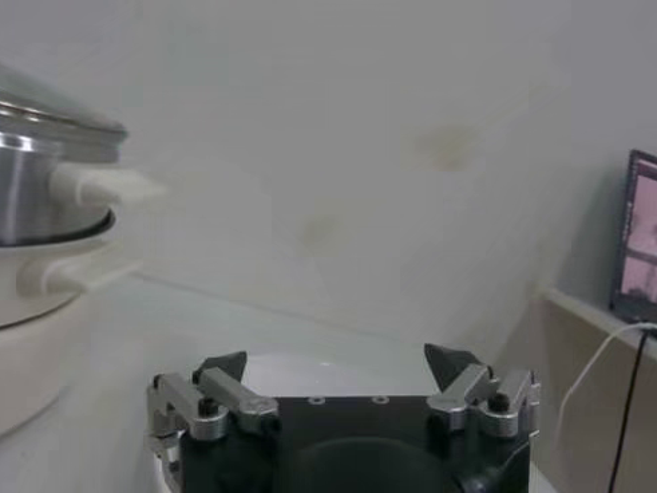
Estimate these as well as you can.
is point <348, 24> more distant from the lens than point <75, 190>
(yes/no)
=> yes
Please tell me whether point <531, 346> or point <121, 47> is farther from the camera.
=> point <531, 346>
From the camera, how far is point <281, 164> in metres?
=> 0.663 m
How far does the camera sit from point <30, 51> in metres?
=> 0.592 m
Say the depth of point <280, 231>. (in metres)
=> 0.679 m
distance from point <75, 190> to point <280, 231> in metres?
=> 0.427 m
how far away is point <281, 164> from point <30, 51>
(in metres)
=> 0.374 m
